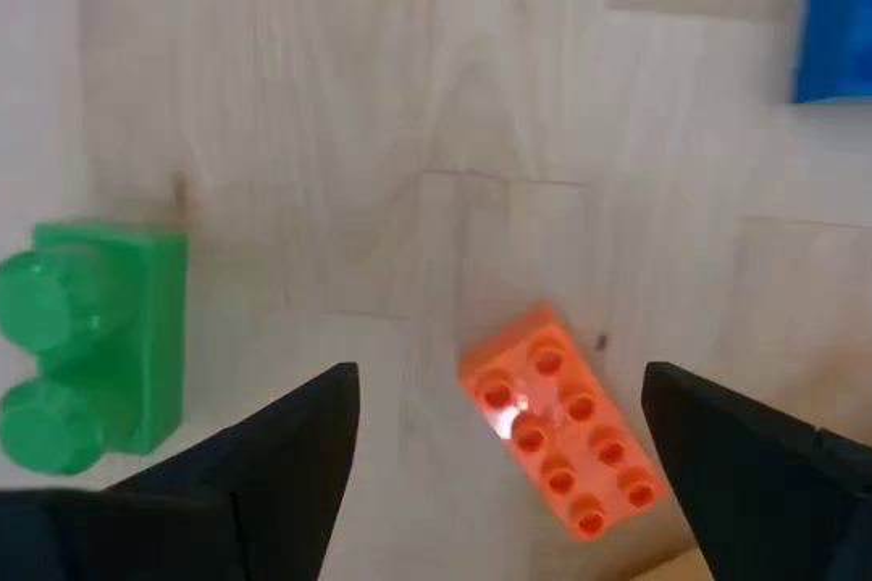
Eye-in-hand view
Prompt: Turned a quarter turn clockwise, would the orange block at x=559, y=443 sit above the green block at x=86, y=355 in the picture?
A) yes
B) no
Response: B

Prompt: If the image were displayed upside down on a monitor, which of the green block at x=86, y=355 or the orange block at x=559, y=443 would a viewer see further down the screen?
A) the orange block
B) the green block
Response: B

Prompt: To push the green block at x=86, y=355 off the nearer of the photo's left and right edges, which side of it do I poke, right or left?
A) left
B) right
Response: B

